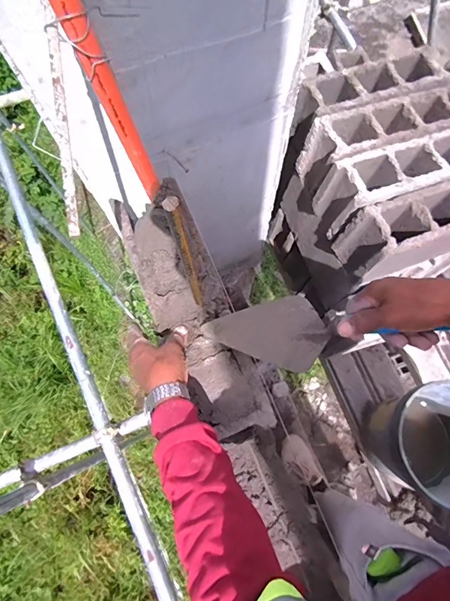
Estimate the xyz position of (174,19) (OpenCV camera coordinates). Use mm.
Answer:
(-62, -345, 452)

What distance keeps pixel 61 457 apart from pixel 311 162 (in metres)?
1.29

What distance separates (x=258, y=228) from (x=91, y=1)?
2.828 ft

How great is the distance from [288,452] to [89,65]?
4.365 ft

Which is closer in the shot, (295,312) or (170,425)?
(170,425)

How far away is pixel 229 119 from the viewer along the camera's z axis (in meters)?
0.66

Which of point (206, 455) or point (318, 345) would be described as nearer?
point (206, 455)

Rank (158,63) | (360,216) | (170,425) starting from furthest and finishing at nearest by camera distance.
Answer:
(360,216) → (158,63) → (170,425)

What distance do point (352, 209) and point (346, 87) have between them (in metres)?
0.38

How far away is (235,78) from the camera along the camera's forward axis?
22.63 inches

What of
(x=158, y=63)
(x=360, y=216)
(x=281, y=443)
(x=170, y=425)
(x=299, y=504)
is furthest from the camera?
(x=281, y=443)

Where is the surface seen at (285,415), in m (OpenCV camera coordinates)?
(0.237, 0.447, 1.435)

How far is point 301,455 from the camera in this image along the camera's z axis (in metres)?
1.35

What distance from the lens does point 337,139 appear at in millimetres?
916

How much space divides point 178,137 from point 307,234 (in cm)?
62.2

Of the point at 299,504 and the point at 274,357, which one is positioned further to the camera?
the point at 299,504

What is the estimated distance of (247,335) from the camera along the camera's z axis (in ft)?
1.73

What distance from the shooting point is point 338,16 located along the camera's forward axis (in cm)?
213.1

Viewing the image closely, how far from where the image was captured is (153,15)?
438mm

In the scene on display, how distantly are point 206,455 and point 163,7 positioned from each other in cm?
52.1

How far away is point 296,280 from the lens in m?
1.42

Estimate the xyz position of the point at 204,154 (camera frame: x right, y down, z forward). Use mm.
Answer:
(-41, -291, 735)

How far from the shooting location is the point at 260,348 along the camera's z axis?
0.52 meters
